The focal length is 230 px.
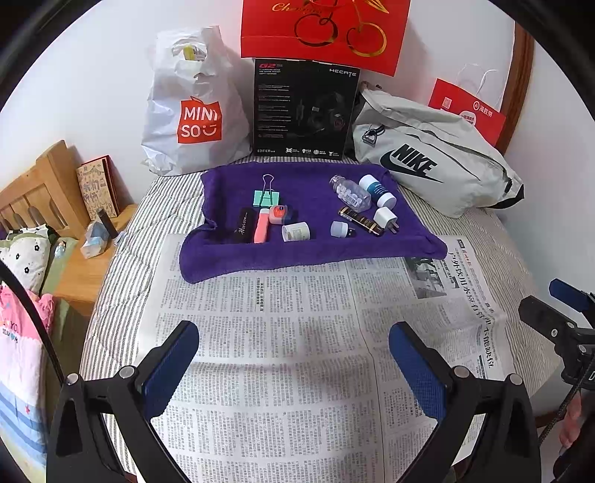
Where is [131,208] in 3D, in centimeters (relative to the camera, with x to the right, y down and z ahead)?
(-56.5, -17.3, 63.2)

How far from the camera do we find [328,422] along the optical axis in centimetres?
18.1

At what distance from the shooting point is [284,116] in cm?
41.6

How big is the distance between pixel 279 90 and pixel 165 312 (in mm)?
441

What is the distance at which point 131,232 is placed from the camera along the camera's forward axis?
0.328 m

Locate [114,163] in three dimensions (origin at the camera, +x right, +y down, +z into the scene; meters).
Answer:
(-0.586, -0.308, 0.524)

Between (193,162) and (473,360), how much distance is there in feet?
1.968

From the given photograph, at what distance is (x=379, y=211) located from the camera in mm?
351

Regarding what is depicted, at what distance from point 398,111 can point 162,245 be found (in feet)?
1.674

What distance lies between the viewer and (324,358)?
227 millimetres

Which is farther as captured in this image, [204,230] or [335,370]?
[204,230]

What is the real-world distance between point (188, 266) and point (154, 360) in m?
0.217

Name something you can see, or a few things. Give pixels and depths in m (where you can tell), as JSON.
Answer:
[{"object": "fuzzy purple cloth towel", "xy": [320, 249], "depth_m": 0.294}, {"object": "glossy clear plastic bottle", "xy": [351, 193]}]

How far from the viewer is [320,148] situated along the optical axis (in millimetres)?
484

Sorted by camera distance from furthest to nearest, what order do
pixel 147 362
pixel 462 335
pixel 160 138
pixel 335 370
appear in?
pixel 160 138
pixel 462 335
pixel 335 370
pixel 147 362

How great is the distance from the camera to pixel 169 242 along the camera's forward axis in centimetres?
31.6

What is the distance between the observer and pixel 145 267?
288 mm

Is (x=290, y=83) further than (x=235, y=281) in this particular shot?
Yes
